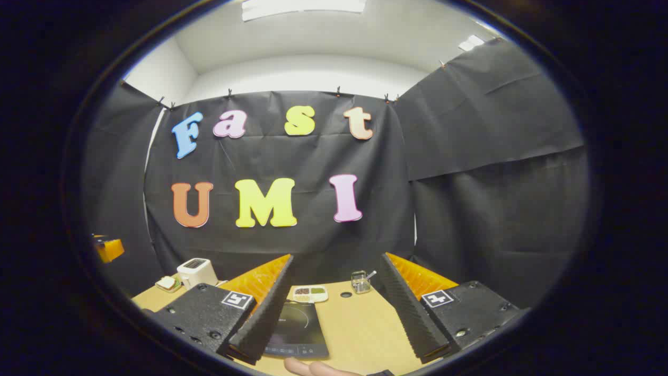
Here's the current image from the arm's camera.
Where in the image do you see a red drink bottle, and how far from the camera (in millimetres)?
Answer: no red drink bottle in this image
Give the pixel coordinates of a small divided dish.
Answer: (310,294)
